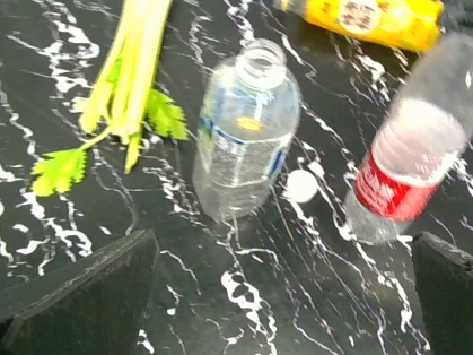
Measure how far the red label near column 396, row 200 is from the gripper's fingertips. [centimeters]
23.1

